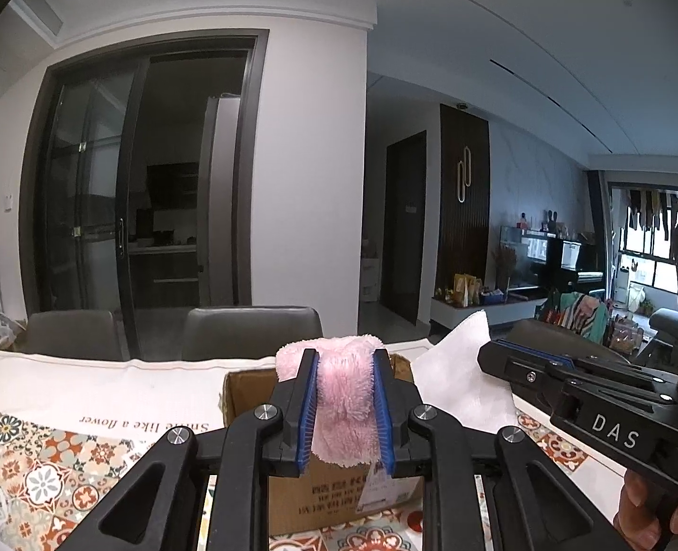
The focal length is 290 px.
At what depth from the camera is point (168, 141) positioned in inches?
74.77

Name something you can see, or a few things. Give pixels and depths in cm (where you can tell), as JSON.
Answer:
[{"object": "fluffy pink cloth", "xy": [346, 407], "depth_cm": 10.6}, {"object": "white runner", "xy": [87, 388]}, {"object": "open cardboard box", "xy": [348, 488], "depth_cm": 22.6}, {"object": "white cloth", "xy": [462, 379], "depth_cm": 14.8}]

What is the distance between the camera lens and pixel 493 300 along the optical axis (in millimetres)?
2472

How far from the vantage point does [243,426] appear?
72 millimetres

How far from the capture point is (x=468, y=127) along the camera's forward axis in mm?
2463

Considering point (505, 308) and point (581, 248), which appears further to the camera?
point (581, 248)

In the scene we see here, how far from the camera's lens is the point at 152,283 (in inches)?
100.42

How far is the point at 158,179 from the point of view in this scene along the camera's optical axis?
2.194 metres

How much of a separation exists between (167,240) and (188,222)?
11.67 inches

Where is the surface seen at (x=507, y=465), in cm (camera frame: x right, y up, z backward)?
(4.2, -4.8, -5.3)

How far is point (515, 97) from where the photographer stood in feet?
7.277

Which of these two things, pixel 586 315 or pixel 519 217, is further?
pixel 519 217

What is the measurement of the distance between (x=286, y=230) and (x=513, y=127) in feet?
9.477

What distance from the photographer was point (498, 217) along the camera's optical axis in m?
2.767

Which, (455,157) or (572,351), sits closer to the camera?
(572,351)

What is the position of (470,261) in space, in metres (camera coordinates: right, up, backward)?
(1.319, 0.147, -2.722)

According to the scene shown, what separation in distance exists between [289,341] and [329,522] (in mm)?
504

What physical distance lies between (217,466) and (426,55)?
2.732 meters
